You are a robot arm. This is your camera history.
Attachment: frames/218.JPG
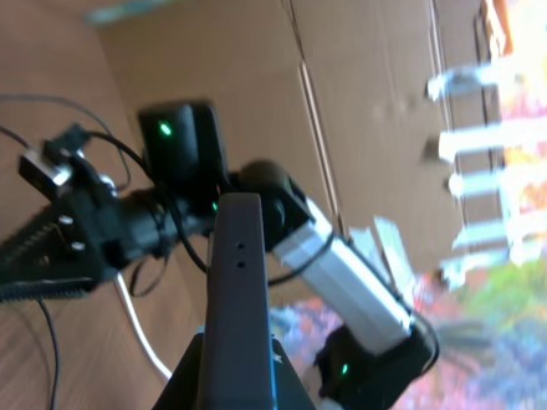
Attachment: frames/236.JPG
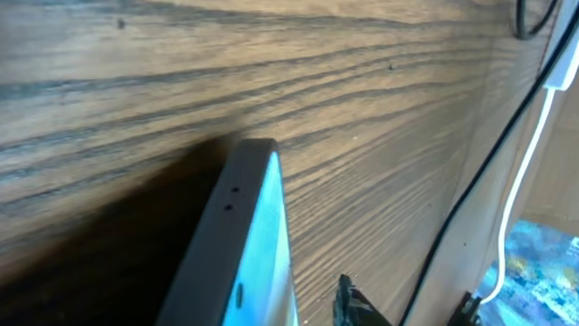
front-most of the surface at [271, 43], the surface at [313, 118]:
The surface at [271, 43]
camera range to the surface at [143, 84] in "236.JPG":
6.2 centimetres
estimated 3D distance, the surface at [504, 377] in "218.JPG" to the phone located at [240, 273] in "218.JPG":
138.8 centimetres
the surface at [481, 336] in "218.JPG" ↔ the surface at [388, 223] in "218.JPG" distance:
44.9 centimetres
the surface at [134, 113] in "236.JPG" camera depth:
6.3 centimetres
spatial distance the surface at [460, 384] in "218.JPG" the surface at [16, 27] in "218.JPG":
136.7 centimetres
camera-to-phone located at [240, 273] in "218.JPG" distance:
8.4 centimetres
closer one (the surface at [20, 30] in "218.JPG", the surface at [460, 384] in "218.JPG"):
The surface at [20, 30] in "218.JPG"
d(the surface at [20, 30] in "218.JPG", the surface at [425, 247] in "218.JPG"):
98.7 centimetres
